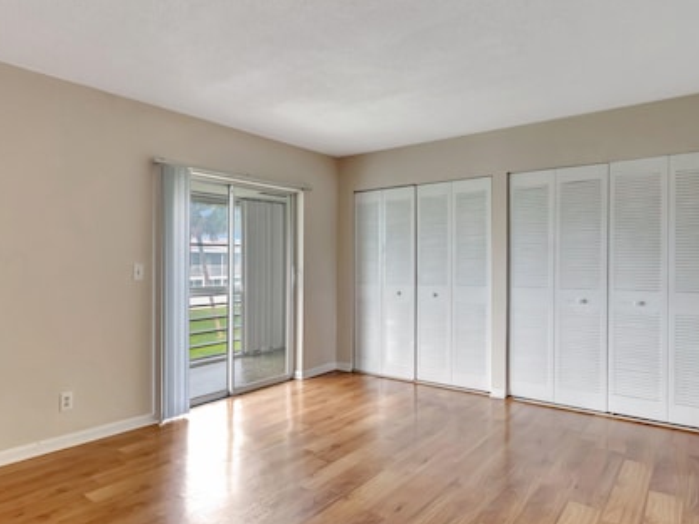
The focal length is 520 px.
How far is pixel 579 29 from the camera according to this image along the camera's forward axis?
286 cm

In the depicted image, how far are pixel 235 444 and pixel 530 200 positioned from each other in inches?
128

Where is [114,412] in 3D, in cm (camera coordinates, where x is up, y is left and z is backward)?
(-110, 172, -356)

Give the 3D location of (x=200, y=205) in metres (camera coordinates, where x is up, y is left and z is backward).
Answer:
(0.51, 1.34, -4.46)

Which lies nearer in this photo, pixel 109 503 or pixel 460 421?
pixel 109 503

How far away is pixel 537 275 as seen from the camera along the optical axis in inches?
187

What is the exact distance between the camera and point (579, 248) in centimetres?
454

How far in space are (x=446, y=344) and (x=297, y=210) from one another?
6.73 feet

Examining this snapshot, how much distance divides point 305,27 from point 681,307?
3.41 m

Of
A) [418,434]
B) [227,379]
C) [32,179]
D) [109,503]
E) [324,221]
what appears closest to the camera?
[109,503]

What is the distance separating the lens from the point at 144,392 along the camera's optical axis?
377 centimetres

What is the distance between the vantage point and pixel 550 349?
4.69 meters

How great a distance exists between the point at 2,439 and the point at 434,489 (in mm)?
2591

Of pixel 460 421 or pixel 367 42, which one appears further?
pixel 460 421

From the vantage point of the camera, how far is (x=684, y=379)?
163 inches

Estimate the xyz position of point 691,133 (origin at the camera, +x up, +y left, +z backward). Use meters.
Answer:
(0.94, -2.47, -4.13)

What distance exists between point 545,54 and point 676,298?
2.19 meters

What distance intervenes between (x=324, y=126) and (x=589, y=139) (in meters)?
2.18

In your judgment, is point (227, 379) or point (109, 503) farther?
point (227, 379)

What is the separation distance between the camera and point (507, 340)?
4.89 m

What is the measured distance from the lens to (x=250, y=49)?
2889 millimetres

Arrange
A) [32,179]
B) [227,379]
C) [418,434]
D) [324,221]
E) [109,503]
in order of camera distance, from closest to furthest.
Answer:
1. [109,503]
2. [32,179]
3. [418,434]
4. [227,379]
5. [324,221]

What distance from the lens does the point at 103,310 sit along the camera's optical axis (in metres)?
3.48
